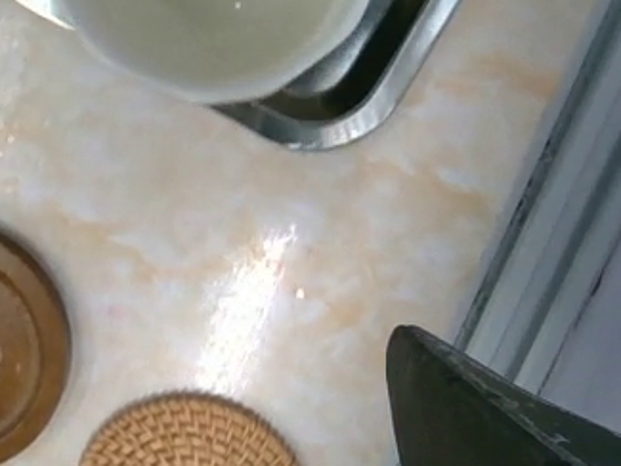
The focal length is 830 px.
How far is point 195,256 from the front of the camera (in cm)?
32.8

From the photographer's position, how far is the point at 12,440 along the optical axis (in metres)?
0.32

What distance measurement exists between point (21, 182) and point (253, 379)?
123mm

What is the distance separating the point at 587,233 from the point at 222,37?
19.6 cm

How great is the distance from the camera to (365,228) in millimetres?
332

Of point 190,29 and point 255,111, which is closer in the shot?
point 190,29

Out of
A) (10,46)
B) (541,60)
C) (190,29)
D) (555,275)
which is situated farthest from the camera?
(555,275)

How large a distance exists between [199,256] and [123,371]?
0.06 m

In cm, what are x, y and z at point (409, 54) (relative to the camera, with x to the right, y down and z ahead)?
(3.5, -6.6, 31.5)

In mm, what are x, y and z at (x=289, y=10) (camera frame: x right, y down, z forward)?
(-6, -56, 209)

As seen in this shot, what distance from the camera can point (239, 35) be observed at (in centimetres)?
21.0

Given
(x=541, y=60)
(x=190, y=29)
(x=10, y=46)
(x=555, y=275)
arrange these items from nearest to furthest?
(x=190, y=29), (x=10, y=46), (x=541, y=60), (x=555, y=275)

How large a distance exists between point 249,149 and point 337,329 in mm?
81

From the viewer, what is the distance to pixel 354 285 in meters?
0.34

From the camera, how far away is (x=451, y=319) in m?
0.34

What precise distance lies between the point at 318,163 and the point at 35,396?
0.482 feet

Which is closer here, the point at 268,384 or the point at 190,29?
the point at 190,29

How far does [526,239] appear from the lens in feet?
1.12

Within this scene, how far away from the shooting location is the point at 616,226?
1.136 feet

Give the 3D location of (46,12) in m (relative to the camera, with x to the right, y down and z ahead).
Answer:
(-0.099, -0.083, 0.301)

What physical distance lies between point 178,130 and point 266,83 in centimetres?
12.2

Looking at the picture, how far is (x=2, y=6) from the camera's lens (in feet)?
0.99

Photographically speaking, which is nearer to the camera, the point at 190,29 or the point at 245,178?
the point at 190,29
